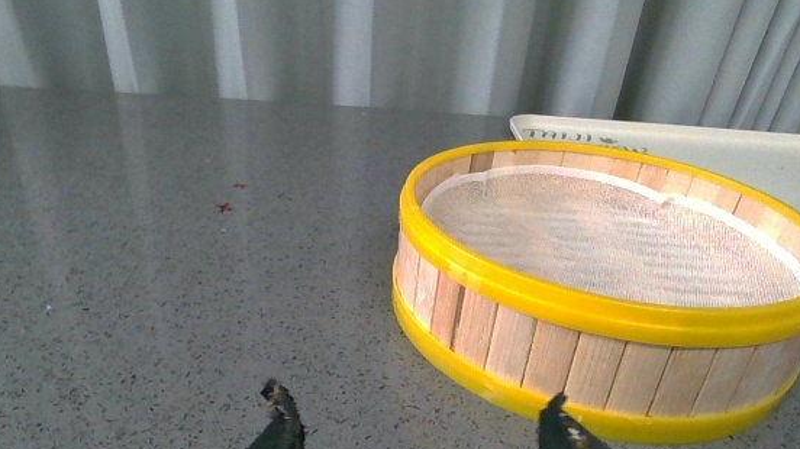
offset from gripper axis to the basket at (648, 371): Right 10.5 cm, down 6.8 cm
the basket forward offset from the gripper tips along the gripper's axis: 10.7 cm
